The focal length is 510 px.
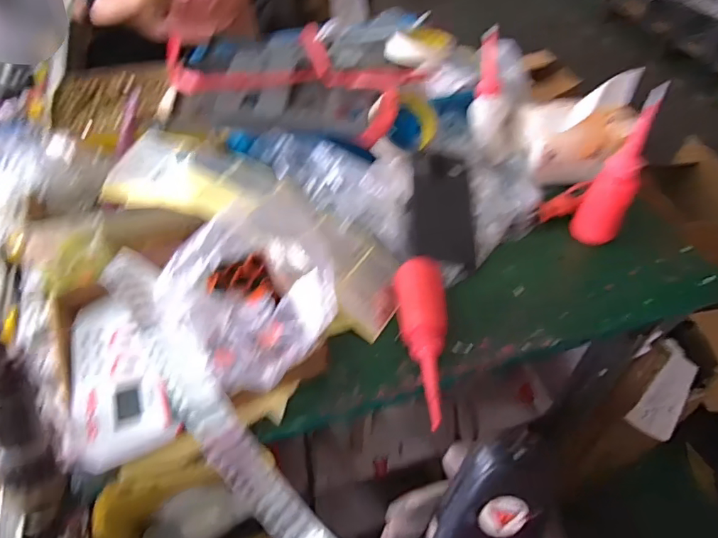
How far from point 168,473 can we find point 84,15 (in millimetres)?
1022

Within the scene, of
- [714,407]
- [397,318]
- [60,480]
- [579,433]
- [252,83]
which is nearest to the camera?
[60,480]

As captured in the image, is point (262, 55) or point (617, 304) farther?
point (262, 55)

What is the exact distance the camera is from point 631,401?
798 millimetres

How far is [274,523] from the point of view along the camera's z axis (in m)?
0.42

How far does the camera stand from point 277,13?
5.837 feet

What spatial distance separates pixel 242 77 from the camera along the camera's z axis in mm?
643

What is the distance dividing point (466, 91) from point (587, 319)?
342 mm

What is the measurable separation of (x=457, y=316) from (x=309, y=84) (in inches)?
14.17

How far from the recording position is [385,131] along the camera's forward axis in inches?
23.99

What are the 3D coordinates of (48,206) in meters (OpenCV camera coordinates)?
(-0.359, -0.072, 0.568)

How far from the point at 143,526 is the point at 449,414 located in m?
0.50

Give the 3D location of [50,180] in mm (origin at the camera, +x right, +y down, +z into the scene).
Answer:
(-356, -102, 568)

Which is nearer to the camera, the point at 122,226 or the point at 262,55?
the point at 122,226

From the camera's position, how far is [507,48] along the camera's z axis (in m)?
0.69

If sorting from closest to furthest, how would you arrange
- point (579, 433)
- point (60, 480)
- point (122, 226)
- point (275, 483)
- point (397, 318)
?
point (60, 480), point (275, 483), point (397, 318), point (122, 226), point (579, 433)

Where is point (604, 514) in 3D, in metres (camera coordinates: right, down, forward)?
(0.522, 0.524, 1.111)

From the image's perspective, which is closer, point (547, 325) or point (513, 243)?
point (547, 325)

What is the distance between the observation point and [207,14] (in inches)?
46.12

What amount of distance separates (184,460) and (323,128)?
387mm

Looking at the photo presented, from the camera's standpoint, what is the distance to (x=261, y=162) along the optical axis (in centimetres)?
59.2

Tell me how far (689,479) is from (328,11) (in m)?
1.77

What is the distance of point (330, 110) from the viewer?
616 millimetres
